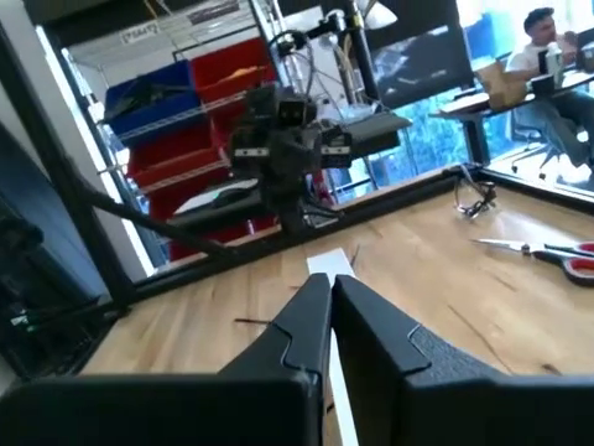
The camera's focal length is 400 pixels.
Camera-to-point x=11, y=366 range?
approx. 2460 millimeters

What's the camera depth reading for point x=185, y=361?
approx. 486 millimeters

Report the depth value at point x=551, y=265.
approx. 429 millimeters

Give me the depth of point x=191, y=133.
approx. 1199 millimeters

